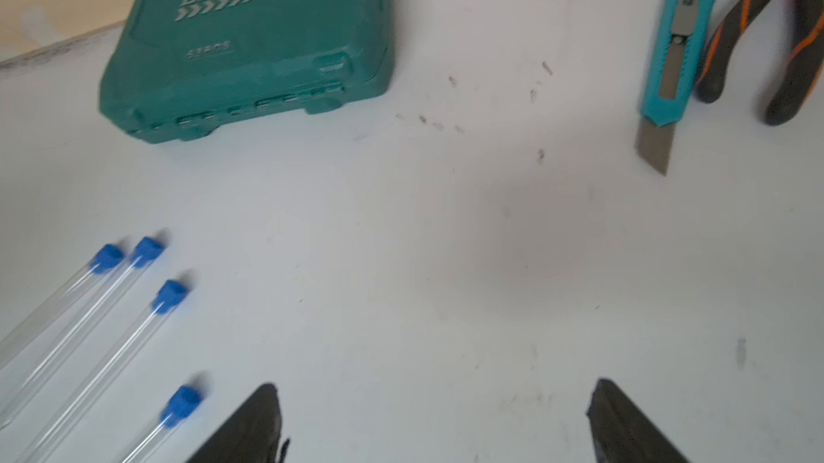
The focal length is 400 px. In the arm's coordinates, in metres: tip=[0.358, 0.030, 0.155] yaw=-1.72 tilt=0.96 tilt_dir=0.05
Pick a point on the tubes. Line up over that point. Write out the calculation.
Tubes: at (86, 393)
Spot straight below the gripper: (498, 402)
Error right in the picture ≈ -0.301 m
Error up in the picture ≈ 0.000 m
Picture right, in the arm's axes = (cos(yaw), sin(yaw)) = (cos(-1.72), sin(-1.72)) = (-0.149, -0.989)
Picture up, in the arm's axes = (-sin(yaw), cos(yaw)) = (0.989, -0.149)
Move = error right × picture right + error up × picture up = -0.301 × (-0.149, -0.989) + 0.000 × (0.989, -0.149) = (0.045, 0.298) m
New position = tip + move = (0.358, 0.030) + (0.045, 0.298) = (0.403, 0.328) m
Length of the move = √(0.045² + 0.298²) = 0.301 m
Lined up to begin with (within 0.02 m)? 0.301 ≥ 0.02, so no
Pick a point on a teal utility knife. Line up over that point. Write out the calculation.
Teal utility knife: at (677, 37)
Spot straight below the gripper: (498, 402)
Error right in the picture ≈ 0.137 m
Error up in the picture ≈ 0.208 m
Picture right, in the arm's axes = (cos(yaw), sin(yaw)) = (cos(-1.72), sin(-1.72)) = (-0.149, -0.989)
Picture up, in the arm's axes = (-sin(yaw), cos(yaw)) = (0.989, -0.149)
Move = error right × picture right + error up × picture up = 0.137 × (-0.149, -0.989) + 0.208 × (0.989, -0.149) = (0.185, -0.166) m
New position = tip + move = (0.358, 0.030) + (0.185, -0.166) = (0.543, -0.136) m
Length of the move = √(0.185² + (-0.166)²) = 0.249 m
Lined up to begin with (within 0.02 m)? 0.249 ≥ 0.02, so no
